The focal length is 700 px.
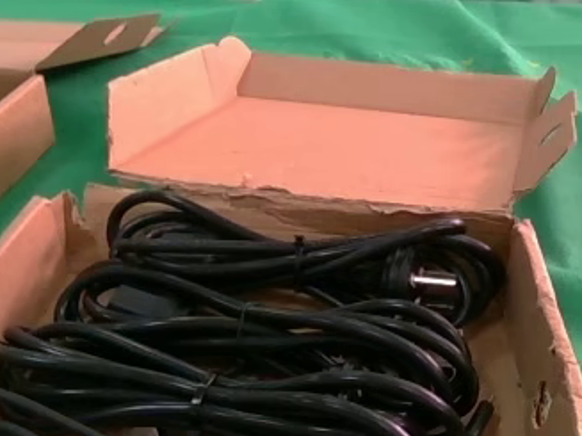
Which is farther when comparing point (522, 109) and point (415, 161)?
point (522, 109)

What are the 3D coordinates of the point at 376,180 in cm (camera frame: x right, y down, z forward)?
(5.2, -2.3, 42.1)

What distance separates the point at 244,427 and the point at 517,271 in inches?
5.61

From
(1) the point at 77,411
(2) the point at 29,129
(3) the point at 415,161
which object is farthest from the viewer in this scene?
(2) the point at 29,129

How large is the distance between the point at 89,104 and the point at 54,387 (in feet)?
0.982

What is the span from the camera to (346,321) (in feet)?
0.955

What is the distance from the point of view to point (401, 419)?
0.877 ft

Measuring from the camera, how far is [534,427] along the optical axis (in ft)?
0.902

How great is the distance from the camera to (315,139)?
47.4 centimetres

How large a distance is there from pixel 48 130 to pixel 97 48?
3.31 inches

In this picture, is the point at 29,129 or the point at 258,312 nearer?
the point at 258,312

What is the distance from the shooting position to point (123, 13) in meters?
0.710

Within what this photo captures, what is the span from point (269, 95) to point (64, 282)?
0.742 ft

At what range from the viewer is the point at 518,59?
56.3cm

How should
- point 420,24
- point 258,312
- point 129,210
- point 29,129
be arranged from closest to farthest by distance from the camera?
point 258,312 → point 129,210 → point 29,129 → point 420,24

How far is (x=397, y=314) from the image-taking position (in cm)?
29.9

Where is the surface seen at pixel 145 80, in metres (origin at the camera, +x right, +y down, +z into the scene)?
(-0.090, -0.086, 0.445)

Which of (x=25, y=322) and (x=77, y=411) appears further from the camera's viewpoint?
(x=25, y=322)

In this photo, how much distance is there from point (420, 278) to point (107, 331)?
13.8 cm

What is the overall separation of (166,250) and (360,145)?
0.553 ft

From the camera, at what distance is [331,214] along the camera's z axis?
1.191 ft

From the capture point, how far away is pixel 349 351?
0.972 ft

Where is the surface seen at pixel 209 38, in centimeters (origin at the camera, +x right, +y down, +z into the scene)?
(-7.4, -16.5, 64.2)
